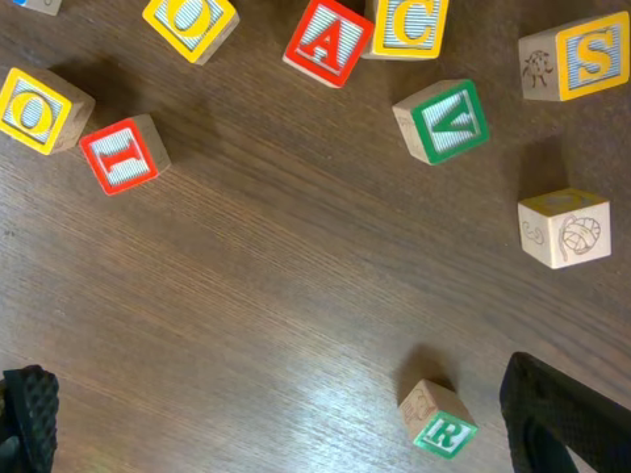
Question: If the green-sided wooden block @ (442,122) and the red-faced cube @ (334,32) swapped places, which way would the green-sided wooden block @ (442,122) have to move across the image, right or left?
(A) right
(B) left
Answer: (B) left

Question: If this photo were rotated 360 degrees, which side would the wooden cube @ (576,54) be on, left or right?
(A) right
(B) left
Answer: (A) right

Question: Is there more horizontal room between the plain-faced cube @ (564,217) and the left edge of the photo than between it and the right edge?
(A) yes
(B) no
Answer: (A) yes

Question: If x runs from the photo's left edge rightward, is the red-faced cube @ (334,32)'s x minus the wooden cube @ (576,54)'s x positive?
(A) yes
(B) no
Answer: (B) no

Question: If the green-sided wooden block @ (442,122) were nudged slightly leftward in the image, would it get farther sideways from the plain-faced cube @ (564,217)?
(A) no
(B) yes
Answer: (B) yes

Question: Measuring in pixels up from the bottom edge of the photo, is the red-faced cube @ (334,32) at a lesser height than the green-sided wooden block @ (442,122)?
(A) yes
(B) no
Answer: (B) no

